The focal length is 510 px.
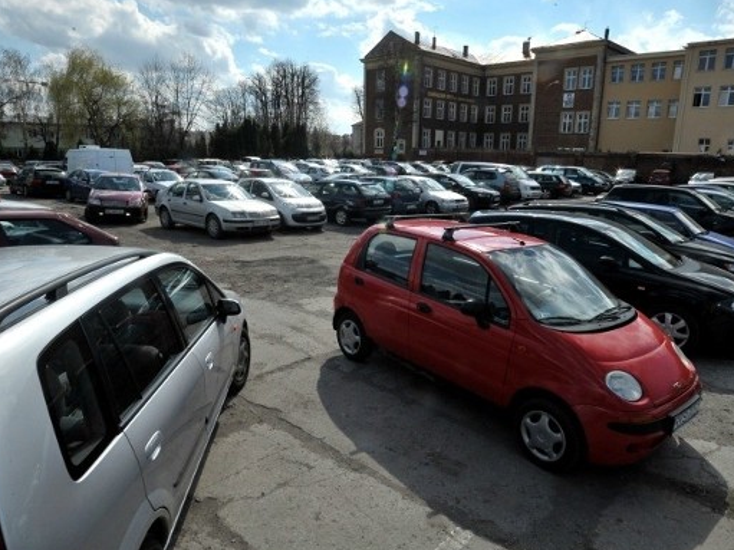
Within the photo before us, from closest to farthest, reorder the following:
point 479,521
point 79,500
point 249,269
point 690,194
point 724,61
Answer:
1. point 79,500
2. point 479,521
3. point 249,269
4. point 690,194
5. point 724,61

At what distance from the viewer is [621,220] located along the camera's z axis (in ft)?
29.6

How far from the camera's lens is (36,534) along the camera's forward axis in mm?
1541

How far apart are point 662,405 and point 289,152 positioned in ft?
209

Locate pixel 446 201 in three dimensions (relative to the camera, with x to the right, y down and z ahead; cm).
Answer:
(295, -275, 1921)

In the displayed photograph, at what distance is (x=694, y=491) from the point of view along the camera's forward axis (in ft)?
12.7

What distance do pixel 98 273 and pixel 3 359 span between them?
1027 millimetres

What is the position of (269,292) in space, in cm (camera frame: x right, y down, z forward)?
(-177, 31, 921)

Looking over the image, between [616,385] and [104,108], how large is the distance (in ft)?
200

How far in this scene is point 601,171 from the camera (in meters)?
38.8

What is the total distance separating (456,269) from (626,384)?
1.66 m

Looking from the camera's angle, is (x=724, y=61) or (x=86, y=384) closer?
(x=86, y=384)

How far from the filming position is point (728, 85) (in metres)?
45.5

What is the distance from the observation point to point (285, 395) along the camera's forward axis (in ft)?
16.9

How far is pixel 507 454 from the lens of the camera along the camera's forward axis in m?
4.21

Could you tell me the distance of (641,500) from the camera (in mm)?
3733

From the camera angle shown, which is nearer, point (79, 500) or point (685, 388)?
point (79, 500)

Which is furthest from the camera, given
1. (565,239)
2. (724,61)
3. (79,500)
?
(724,61)

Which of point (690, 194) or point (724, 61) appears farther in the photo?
point (724, 61)

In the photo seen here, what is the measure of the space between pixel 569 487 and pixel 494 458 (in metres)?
0.57

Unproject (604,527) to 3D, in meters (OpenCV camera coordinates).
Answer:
(1.56, 1.66, 3.43)

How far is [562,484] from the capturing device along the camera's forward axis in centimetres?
385

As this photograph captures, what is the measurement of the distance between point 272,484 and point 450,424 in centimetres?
172
